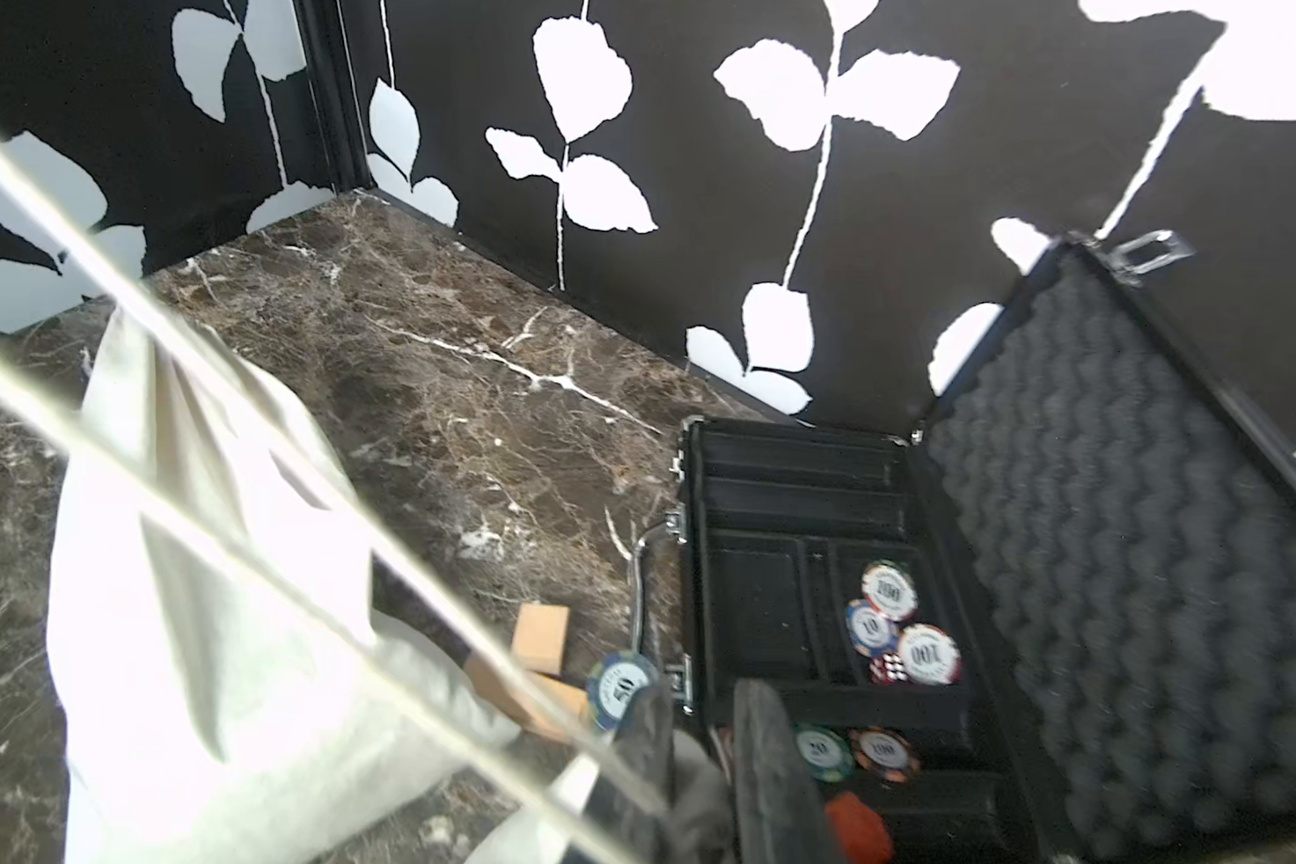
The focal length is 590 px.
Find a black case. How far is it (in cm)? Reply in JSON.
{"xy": [1059, 720], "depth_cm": 35.6}
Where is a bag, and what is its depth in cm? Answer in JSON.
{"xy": [238, 753], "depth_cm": 24.3}
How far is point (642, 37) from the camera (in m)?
0.473
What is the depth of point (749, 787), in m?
0.071
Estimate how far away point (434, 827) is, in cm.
30.8
